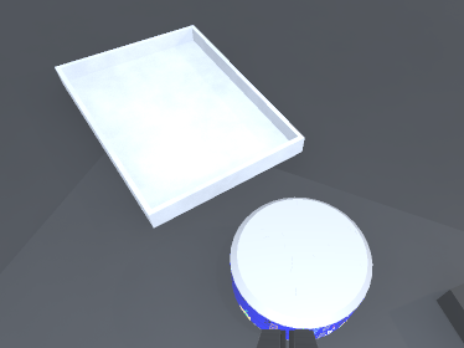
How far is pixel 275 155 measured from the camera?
0.934 ft

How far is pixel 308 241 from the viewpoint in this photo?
21.3 cm

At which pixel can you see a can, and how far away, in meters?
(299, 266), 0.203 meters

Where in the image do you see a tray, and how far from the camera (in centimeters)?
(178,120), 32.4 centimeters

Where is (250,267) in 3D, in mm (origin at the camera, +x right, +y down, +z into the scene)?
(11, 53, 204)

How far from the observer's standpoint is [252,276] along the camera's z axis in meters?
0.200

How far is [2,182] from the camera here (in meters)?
0.294

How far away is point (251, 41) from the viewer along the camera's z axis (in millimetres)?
403

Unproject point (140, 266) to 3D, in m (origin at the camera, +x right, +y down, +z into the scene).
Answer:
(-0.058, 0.061, 0.245)

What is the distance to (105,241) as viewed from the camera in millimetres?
257

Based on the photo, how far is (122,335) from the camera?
8.57 inches

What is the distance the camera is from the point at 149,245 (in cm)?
25.4

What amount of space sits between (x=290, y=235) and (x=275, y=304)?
0.142 ft
